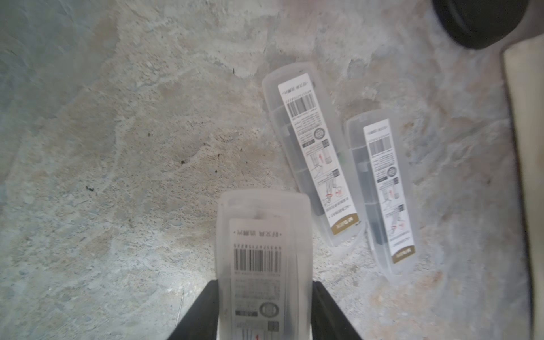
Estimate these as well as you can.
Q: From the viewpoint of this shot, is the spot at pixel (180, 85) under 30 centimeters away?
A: yes
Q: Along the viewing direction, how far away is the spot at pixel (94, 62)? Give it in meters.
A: 0.117 meters
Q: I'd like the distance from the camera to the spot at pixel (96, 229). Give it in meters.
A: 0.122 meters
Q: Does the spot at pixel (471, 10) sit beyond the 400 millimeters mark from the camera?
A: no
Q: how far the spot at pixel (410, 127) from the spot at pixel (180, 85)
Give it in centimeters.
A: 19.7 centimeters
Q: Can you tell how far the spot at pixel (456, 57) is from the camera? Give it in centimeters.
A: 18.0 centimeters
